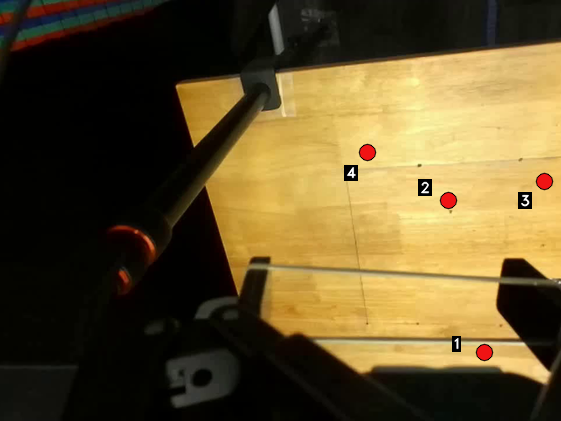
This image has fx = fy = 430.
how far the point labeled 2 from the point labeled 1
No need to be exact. approximately 307 mm
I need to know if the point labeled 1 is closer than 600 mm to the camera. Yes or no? no
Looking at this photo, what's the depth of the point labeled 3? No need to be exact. approximately 563 mm
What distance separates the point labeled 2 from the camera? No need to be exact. approximately 609 mm
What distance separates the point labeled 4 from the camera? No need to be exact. approximately 601 mm
